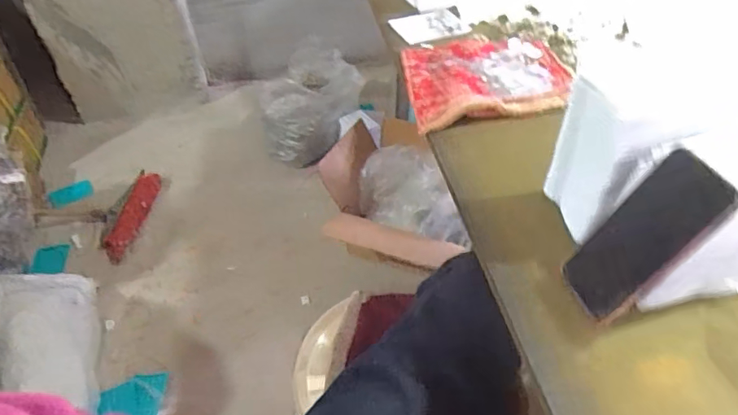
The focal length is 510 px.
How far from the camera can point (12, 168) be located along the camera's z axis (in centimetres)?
131.0

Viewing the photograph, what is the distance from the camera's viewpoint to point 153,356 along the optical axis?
1.227 metres

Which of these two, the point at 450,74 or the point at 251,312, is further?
the point at 251,312

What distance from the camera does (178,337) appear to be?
1.269 meters

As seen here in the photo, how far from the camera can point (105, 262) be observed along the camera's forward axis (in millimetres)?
1494

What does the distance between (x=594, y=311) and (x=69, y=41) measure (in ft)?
6.260

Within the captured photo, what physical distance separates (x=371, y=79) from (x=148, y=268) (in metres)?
1.207

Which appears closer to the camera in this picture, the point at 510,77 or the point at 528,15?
the point at 510,77

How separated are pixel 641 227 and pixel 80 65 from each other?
193.1 cm

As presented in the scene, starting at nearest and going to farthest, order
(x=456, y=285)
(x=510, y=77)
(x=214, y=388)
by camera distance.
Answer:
(x=456, y=285) → (x=510, y=77) → (x=214, y=388)

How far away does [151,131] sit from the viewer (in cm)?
190.4

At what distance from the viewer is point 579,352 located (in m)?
0.461

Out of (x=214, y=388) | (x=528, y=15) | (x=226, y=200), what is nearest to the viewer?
(x=528, y=15)

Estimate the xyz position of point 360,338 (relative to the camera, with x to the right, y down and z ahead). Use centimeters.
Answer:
(-1.2, 19.4, 75.0)

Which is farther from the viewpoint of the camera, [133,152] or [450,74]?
[133,152]

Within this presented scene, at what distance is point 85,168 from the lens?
1853 millimetres

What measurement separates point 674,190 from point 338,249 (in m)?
1.113

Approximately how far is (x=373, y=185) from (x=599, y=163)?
101.3 cm

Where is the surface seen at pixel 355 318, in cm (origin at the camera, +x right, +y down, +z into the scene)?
(-2.0, 17.0, 77.7)

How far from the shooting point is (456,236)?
52.77 inches

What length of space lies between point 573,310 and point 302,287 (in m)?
0.995

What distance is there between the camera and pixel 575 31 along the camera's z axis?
36.80 inches

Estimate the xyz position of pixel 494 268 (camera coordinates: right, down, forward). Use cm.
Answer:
(13.4, 6.6, 54.2)
